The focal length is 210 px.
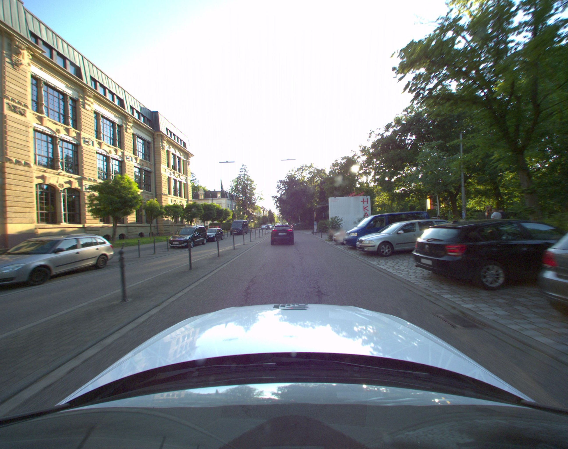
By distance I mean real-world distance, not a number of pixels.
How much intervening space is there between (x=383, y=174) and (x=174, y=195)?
114ft

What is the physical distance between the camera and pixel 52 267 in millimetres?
7234

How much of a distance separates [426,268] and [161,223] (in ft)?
121

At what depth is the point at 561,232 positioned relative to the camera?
310cm

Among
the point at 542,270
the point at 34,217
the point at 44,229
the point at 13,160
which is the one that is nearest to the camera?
the point at 542,270

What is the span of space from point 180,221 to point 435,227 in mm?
43011

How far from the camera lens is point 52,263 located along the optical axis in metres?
7.24

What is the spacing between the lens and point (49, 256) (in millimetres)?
7202

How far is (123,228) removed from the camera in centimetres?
2693

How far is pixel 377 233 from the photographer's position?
9.73m

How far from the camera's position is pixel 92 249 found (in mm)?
8970

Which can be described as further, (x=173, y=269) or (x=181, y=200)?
(x=181, y=200)

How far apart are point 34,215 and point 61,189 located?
12.5 ft

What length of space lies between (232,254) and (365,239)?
6445 mm

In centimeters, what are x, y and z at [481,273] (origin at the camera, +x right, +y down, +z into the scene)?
(406, 104, 445)

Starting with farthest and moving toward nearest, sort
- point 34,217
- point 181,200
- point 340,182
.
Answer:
1. point 181,200
2. point 340,182
3. point 34,217

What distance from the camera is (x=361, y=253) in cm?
1007

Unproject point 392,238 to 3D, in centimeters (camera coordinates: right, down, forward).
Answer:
(455, 66, 922)

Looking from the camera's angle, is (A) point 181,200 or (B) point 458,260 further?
(A) point 181,200

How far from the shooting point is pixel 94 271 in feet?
28.9

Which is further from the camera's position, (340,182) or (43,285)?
(340,182)

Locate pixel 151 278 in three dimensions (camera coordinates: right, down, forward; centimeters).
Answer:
(-411, 165, 641)

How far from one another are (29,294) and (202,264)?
4.37 metres
